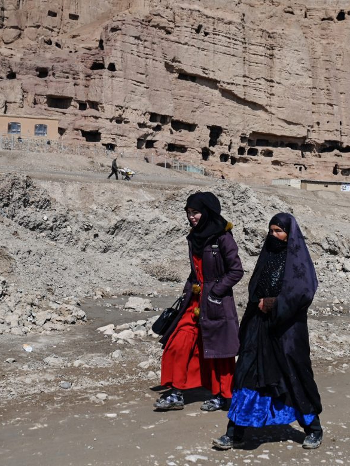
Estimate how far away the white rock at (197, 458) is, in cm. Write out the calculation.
Edges: (184, 459), (207, 457)
Actual size ≈ 17.8 cm
Size in pixels = √((207 - 184)² + (459 - 457)²) = 23 px
Focal length ≈ 570 px
Distance = focal length × actual size / size in pixels = 570 × 17.8 / 23 = 441.1 cm
